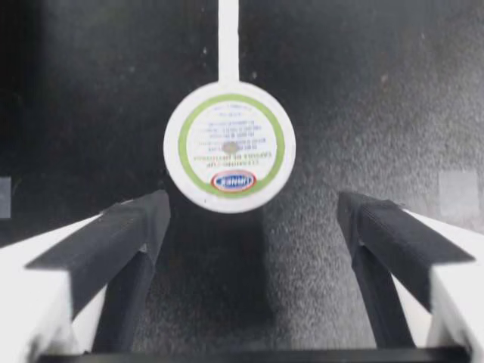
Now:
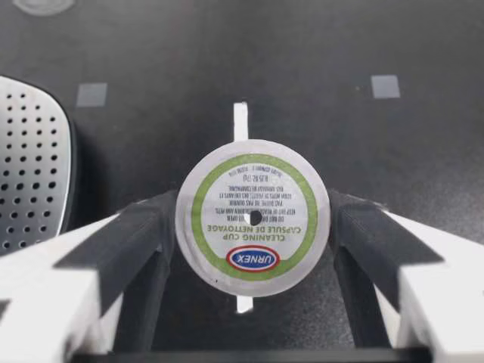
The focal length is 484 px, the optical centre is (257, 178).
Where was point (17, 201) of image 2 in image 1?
out of view
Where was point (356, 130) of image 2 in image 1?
out of view
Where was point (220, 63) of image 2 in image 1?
out of view
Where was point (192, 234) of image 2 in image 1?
moved
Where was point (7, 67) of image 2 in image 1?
out of view
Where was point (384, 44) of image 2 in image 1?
out of view
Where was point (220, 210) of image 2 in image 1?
moved
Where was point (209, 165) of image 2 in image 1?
moved
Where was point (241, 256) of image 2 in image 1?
moved
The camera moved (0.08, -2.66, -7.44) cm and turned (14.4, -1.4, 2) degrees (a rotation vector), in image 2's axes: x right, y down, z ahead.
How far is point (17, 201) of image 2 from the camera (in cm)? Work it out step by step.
In image 1: out of view, so can't triangulate
Depth by eye ≈ 29.0 cm
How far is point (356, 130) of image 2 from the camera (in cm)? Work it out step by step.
In image 1: out of view, so can't triangulate
Depth by eye ≈ 33.2 cm
